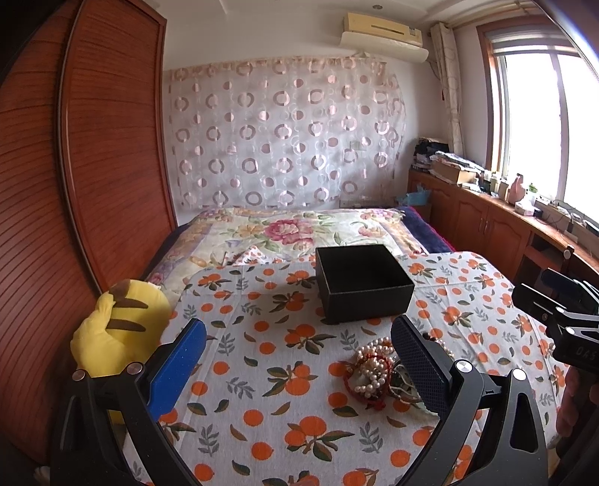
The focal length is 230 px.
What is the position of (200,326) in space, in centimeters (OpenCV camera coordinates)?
(-5.0, 3.7, 10.5)

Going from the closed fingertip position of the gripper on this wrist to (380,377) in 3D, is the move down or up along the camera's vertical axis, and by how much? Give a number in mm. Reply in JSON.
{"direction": "down", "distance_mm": 102}

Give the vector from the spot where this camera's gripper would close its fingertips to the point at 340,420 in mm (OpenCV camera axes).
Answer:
(43, 138, 61)

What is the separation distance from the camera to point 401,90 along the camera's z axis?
5.569 ft

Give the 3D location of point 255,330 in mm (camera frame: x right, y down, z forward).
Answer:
(-62, 108, 311)

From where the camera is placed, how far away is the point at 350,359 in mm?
263

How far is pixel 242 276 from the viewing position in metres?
0.430

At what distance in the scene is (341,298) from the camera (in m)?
0.292

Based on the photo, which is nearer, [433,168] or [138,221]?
[138,221]

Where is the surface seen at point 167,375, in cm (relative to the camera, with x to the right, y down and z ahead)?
(-5.0, 4.6, 6.8)

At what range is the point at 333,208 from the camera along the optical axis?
227.7 centimetres

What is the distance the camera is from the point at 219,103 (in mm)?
1682

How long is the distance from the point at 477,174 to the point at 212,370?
6.983 feet

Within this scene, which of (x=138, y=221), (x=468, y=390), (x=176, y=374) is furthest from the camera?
(x=138, y=221)

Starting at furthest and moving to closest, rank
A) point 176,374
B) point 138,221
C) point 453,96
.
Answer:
point 453,96, point 138,221, point 176,374

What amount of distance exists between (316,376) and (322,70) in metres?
2.281

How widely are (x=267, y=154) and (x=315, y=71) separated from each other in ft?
3.089

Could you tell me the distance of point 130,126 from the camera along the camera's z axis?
2.324ft

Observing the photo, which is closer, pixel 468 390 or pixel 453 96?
pixel 468 390

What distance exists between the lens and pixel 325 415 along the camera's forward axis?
0.650 feet

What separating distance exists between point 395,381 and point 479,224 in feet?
5.221

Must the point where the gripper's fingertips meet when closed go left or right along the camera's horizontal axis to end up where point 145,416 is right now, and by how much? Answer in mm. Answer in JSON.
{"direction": "left", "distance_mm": 44}

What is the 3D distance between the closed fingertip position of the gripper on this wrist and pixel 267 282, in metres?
0.284

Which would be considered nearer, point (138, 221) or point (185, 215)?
point (138, 221)

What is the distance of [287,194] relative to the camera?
2177mm

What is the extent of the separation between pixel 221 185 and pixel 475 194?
218.9 centimetres

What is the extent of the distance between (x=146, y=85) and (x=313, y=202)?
1797mm
